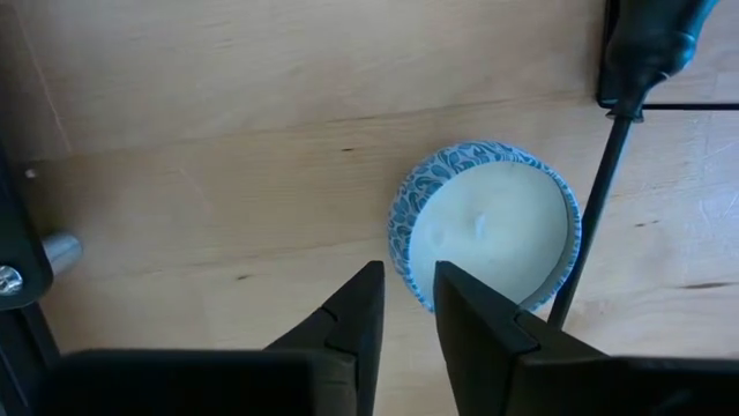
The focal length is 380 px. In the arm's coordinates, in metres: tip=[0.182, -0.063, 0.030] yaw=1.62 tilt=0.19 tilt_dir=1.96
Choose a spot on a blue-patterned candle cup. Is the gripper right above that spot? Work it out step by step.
Blue-patterned candle cup: pixel (486, 212)
Where the gripper would land: (401, 265)
Gap right in the image ≈ 0.029 m
Gap up in the image ≈ 0.016 m
Image right, in the arm's axes = (cos(yaw), sin(yaw)) = (cos(1.62), sin(1.62)) = (-0.049, 0.999)
Image up, in the arm's axes = (-sin(yaw), cos(yaw)) = (-0.999, -0.049)
Move = gap right × image right + gap up × image up = 0.029 × (-0.049, 0.999) + 0.016 × (-0.999, -0.049) = (-0.017, 0.028) m
Target = tip + move = (0.182, -0.063) + (-0.017, 0.028) = (0.165, -0.035) m
Distance to move = √((-0.017)² + 0.028²) = 0.033 m
Lined up (within 0.02 m)? 0.033 ≥ 0.02, so no
